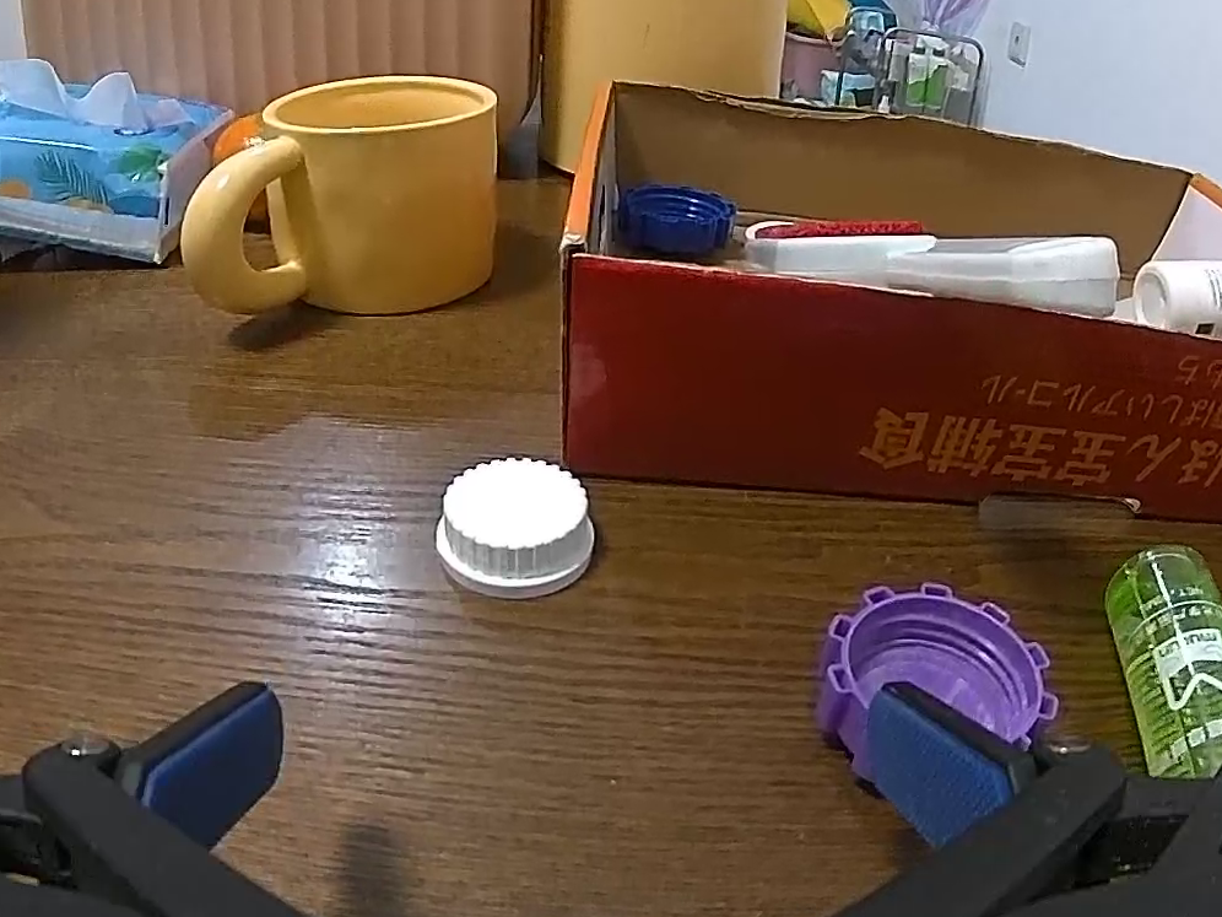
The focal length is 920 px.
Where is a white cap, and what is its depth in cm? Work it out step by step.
Location: (515, 535)
Opposite edges: (437, 527), (593, 527)
Size in the image = 593 − 437 = 156 px
True size ≈ 4.0 cm
Distance from the camera = focal length × true size ÷ size in the image = 920 × 4.0 ÷ 156 = 23.6 cm
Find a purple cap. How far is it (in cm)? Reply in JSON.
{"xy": [958, 652], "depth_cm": 20.1}
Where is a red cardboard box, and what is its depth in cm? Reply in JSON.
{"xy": [699, 375], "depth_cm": 24.5}
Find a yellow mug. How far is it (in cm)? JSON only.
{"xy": [379, 176], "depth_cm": 31.8}
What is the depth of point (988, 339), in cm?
22.9
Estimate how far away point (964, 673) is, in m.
0.197
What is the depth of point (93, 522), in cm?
24.4
